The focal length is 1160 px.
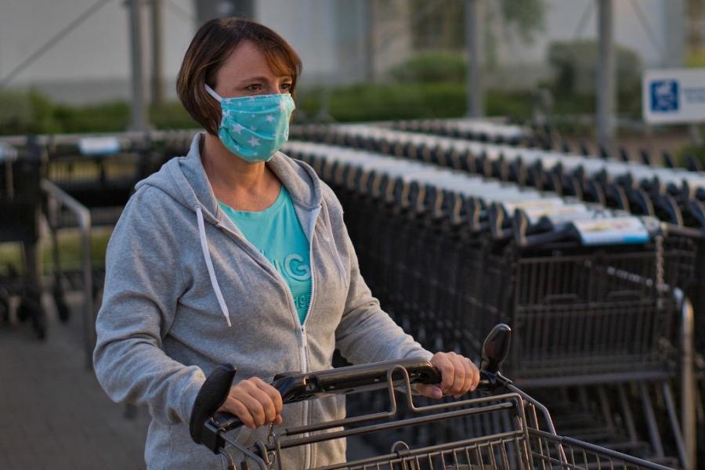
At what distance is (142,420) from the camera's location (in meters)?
6.29

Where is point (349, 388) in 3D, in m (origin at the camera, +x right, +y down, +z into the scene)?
(-0.01, 0.29, 2.16)

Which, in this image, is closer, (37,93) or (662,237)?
(662,237)

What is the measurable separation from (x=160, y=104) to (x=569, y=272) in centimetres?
825

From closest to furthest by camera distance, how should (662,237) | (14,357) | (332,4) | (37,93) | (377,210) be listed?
(662,237) → (377,210) → (14,357) → (37,93) → (332,4)

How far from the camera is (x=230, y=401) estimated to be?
6.61 feet

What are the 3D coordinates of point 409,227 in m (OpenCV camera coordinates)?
(0.26, -0.03, 5.29)

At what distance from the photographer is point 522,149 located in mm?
7734

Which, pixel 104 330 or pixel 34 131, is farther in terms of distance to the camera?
pixel 34 131

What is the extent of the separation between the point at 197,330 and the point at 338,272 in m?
0.34

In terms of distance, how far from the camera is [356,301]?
262 cm

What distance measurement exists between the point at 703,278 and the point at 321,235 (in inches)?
115

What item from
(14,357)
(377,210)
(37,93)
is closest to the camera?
(377,210)

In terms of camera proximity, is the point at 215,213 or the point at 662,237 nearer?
the point at 215,213

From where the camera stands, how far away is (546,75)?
14.8 m

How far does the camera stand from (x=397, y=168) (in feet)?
20.3

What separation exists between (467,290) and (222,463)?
2484mm

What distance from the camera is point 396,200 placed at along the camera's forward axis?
5422 mm

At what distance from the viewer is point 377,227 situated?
5.66 m

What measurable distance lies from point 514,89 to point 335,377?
13.0 m

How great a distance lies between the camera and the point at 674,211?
4844 millimetres

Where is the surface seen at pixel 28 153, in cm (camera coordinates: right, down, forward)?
(-221, -55, 789)

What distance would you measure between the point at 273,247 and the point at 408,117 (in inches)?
459
